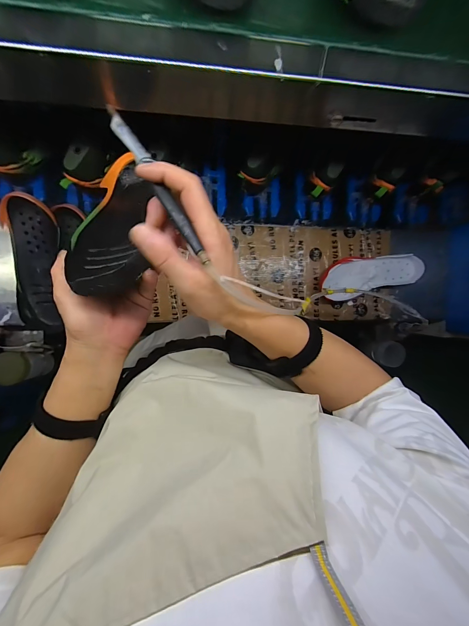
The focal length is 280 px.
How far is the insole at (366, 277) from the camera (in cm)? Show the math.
Edge pixels: (321, 288), (423, 261)
Actual span across the line of sight ≈ 25.2 cm
Span in the image = √((423 − 321)² + (288 − 261)²) = 106 px
Depth = focal length × actual span ÷ span in the image = 280 × 25.2 ÷ 106 = 66.6 cm
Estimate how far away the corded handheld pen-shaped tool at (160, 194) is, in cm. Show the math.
Edge pixels: (107, 106), (208, 260)
Actual span across the line of sight ≈ 15.9 cm
Span in the image = √((208 − 107)² + (260 − 106)²) = 184 px
Depth = focal length × actual span ÷ span in the image = 280 × 15.9 ÷ 184 = 24.2 cm
